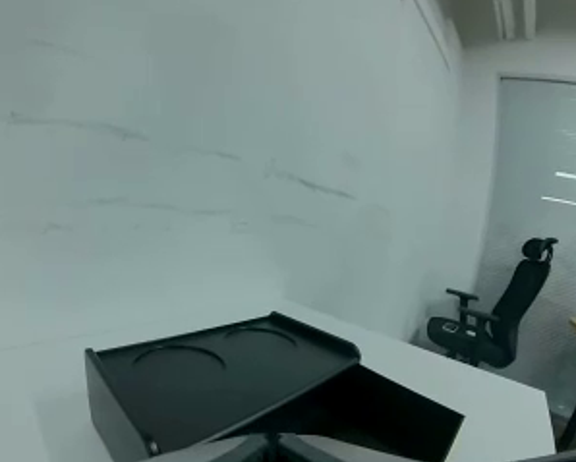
Depth estimate for the box @ (217,377), please. In centimeters, please. Round it.
Answer:
21 centimetres
nearer the camera? the drawer @ (381,422) or the point at (209,229)
Answer:
The drawer @ (381,422)
How far does the camera sit from the point at (495,404)? In centimeters, please. Round it.
Answer:
34 centimetres
What's the camera depth reading for the point at (273,144)? In centimeters, please. Round it.
Answer:
63 centimetres
As seen in the photo, which lies farther from the camera: the point at (515,165) or the point at (105,51)?
Answer:
The point at (515,165)
